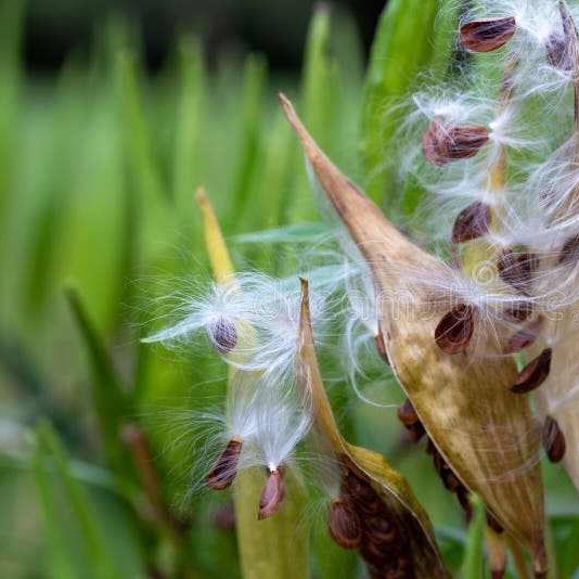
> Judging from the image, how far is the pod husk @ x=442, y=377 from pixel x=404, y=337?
0.9 cm.
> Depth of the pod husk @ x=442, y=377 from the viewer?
23.7 cm.
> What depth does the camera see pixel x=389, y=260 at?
23.7 cm.
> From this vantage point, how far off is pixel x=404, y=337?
23.5 cm.
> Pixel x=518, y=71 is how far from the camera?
24.5 cm.
